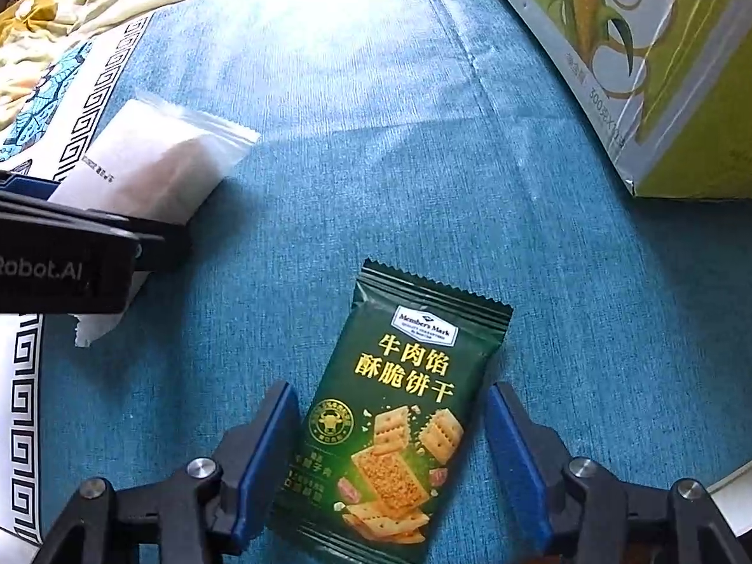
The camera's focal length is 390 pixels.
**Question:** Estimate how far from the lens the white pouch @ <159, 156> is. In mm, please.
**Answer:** 127 mm

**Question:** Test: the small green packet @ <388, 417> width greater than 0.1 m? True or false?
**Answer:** false

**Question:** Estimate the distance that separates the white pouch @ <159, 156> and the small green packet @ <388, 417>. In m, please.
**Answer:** 0.13 m

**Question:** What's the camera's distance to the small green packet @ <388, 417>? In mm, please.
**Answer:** 108 mm

